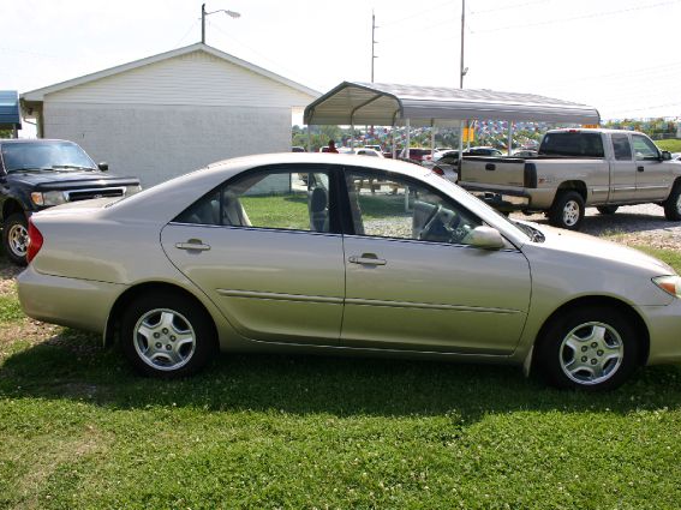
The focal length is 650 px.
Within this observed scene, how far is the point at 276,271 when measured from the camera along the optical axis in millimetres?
4332

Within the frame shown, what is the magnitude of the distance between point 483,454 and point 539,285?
1282 mm

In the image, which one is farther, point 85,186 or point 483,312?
point 85,186

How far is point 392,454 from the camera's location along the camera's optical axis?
355 cm

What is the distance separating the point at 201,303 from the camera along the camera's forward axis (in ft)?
14.6

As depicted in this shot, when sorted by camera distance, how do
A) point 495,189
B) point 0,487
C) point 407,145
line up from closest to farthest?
point 0,487
point 495,189
point 407,145

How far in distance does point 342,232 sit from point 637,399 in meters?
2.31

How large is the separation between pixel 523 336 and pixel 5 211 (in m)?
7.83

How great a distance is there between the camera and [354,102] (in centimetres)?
2070

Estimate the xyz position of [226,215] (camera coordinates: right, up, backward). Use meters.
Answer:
(-0.79, 0.28, -4.51)

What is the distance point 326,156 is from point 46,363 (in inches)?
103

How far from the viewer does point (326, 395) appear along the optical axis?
4.34 m

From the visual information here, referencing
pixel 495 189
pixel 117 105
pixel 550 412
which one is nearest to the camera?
pixel 550 412

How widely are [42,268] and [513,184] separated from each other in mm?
9232

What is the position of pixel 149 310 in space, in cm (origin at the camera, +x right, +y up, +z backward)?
(-131, -38, -446)

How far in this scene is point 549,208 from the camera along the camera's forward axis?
1225cm

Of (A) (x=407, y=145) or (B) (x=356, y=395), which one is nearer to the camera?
(B) (x=356, y=395)

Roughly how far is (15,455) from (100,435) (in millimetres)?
446

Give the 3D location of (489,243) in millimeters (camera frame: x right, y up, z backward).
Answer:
(980, 79, -4246)

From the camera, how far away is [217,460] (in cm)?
346

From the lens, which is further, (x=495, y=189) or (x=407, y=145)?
(x=407, y=145)

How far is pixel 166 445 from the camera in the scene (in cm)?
364

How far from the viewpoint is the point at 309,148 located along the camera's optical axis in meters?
22.6
